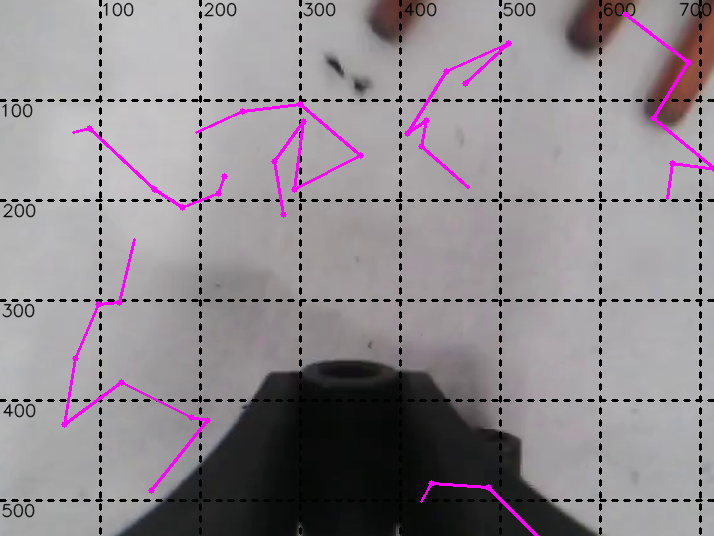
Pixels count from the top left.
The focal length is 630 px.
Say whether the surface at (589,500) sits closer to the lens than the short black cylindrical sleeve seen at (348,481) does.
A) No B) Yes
A) No
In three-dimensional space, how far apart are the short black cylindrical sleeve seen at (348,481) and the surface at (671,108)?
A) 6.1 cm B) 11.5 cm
B) 11.5 cm
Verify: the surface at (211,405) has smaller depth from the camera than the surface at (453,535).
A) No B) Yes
A) No
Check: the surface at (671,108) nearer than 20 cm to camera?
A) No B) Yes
B) Yes
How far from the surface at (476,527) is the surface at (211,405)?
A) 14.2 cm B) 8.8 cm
B) 8.8 cm
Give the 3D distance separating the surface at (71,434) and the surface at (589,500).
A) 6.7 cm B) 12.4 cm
B) 12.4 cm
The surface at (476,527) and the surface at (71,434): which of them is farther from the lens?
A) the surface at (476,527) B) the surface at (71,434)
B) the surface at (71,434)
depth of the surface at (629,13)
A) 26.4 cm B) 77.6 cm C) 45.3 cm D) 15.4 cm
D) 15.4 cm
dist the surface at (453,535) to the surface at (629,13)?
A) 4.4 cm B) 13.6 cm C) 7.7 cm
B) 13.6 cm
